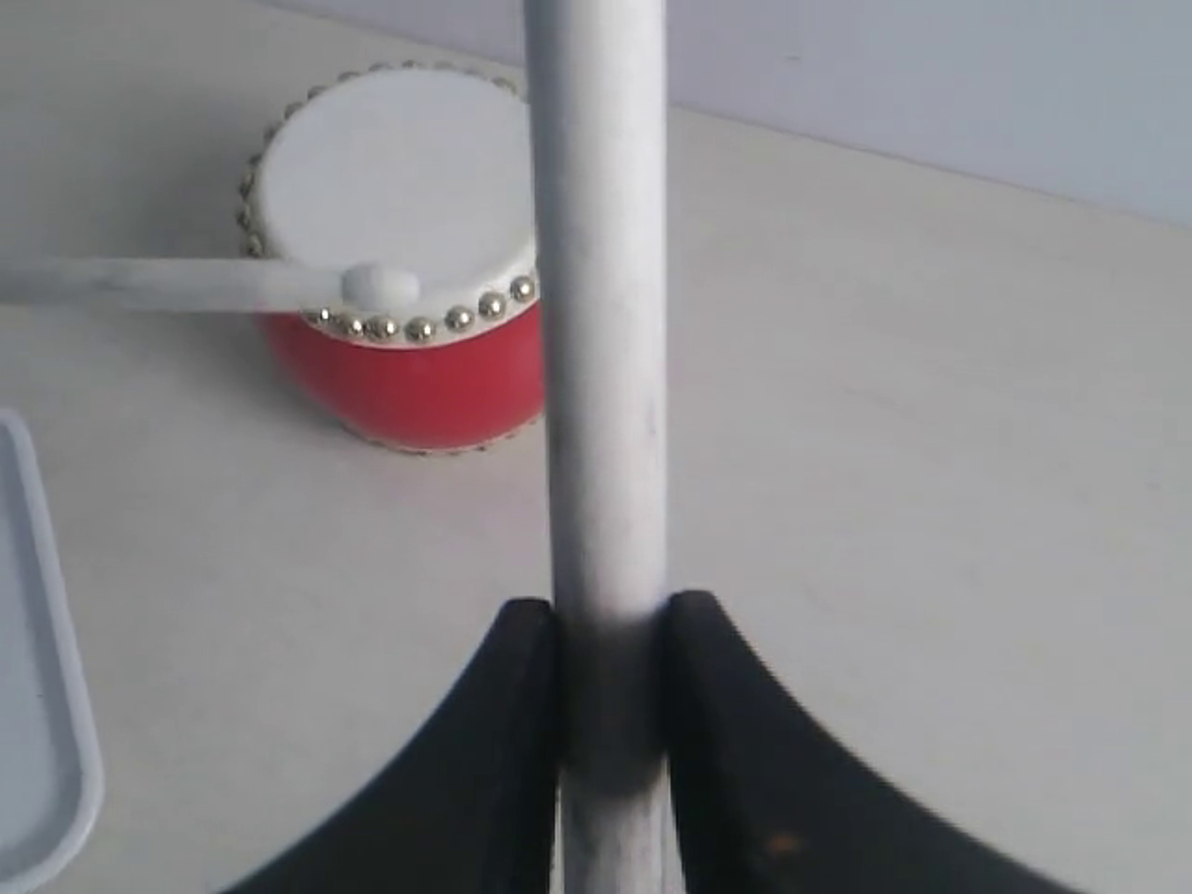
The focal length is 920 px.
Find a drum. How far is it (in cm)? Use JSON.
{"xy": [395, 172], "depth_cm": 31.9}
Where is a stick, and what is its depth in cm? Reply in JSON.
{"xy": [598, 60], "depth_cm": 8.5}
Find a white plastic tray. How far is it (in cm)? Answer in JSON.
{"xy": [51, 773], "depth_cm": 33.0}
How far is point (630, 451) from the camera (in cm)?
9.6
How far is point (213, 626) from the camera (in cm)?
35.5
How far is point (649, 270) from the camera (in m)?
0.092
